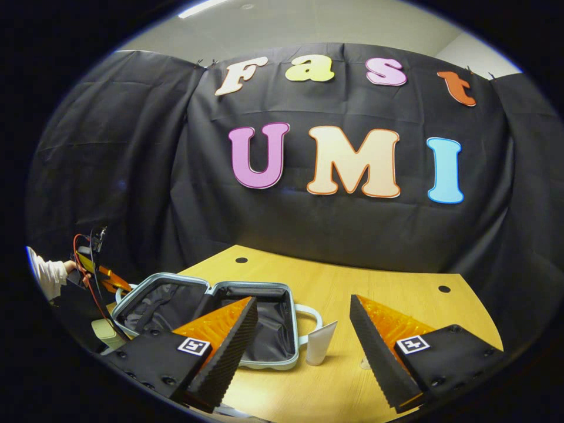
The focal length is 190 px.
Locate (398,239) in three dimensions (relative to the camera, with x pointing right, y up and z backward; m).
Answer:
(0.456, -0.126, -0.626)

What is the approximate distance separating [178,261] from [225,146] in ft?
2.501

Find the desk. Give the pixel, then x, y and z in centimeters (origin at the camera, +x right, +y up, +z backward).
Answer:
[341, 282], at (21.1, -29.6, -61.7)

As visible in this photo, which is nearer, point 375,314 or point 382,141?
point 375,314

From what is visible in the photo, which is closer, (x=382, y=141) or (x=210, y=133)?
(x=382, y=141)

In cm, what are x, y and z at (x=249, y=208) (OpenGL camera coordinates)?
(-14.3, 1.4, -82.5)

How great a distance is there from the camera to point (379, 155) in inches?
24.40

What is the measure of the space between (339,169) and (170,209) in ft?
2.952

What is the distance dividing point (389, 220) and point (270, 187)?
1.640ft

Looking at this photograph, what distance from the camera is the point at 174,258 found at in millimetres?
932

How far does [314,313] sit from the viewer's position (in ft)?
1.329

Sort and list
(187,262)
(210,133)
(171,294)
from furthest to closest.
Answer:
(187,262)
(210,133)
(171,294)

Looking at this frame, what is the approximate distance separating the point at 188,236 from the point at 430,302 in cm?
115.3

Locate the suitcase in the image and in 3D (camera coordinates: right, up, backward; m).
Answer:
(269, 323), at (-0.042, -0.319, -0.396)

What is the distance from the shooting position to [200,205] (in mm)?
908

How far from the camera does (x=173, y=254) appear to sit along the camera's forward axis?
0.926 meters

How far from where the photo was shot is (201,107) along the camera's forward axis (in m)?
0.851

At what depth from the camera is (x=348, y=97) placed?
2.125 ft

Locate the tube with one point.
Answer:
(319, 348)

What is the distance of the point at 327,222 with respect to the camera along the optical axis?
2.360 feet
